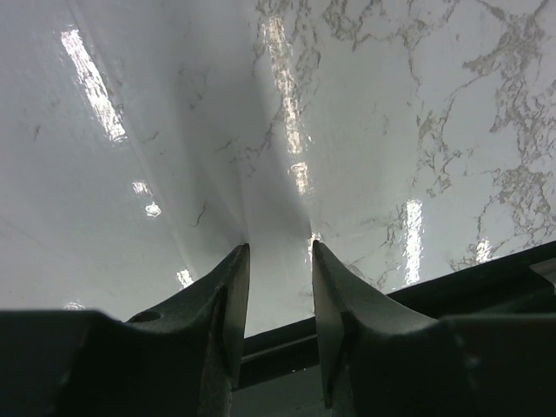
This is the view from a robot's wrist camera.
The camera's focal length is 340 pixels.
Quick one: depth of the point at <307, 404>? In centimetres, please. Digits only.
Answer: 22.1
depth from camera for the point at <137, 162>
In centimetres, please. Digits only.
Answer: 12.2
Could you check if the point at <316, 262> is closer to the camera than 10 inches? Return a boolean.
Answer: True
